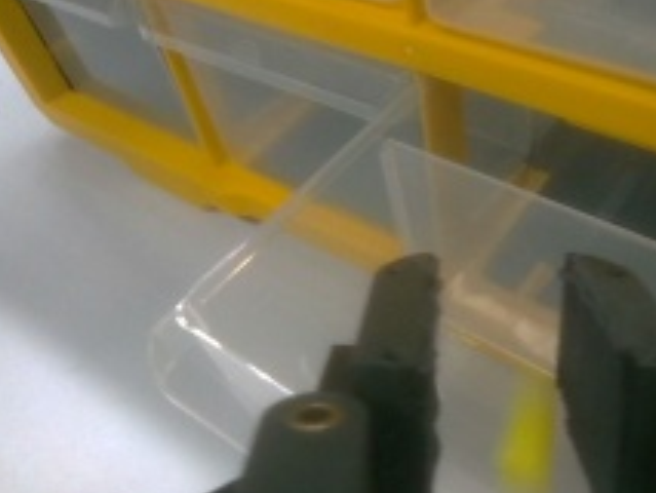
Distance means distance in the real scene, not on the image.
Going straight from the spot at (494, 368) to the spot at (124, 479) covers 5.1 in.
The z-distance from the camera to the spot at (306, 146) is 10.0 in.
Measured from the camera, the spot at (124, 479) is 9.3 in away.
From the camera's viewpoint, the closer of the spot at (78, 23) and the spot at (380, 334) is the spot at (380, 334).
